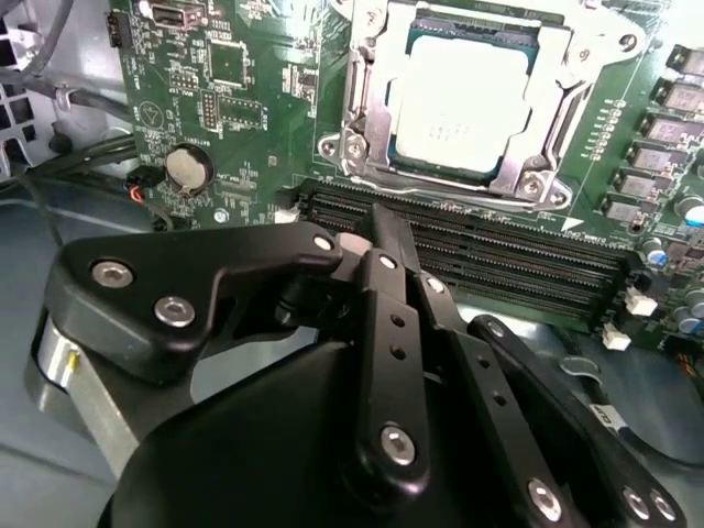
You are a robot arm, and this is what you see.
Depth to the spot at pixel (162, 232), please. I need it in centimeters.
8.9 centimeters.
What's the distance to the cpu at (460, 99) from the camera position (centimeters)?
I'd say 15.2 centimeters.
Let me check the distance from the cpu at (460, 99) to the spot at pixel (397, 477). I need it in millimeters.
Around 131 millimeters, point to point.
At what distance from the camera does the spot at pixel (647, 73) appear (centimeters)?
Approximately 14.0 centimeters.
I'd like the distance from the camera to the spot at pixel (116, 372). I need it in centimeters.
The depth is 7.1 centimeters.
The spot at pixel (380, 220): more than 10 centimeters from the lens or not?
Yes
